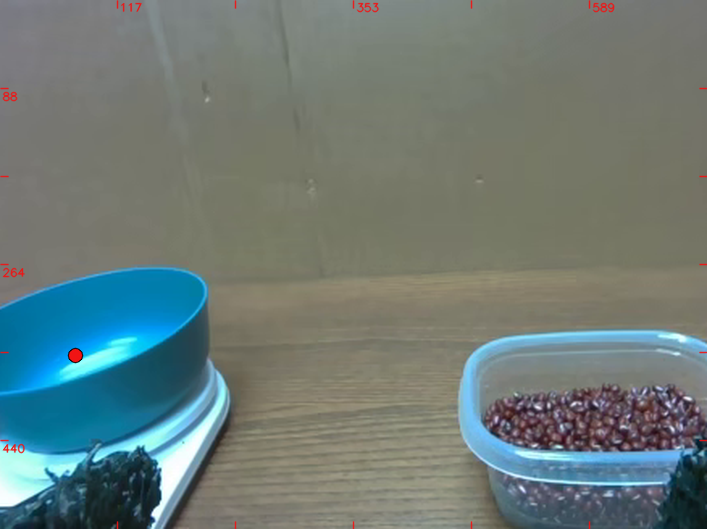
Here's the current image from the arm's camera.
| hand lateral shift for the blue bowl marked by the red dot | 27.5 cm left. |
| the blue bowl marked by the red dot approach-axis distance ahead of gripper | 28.1 cm. |
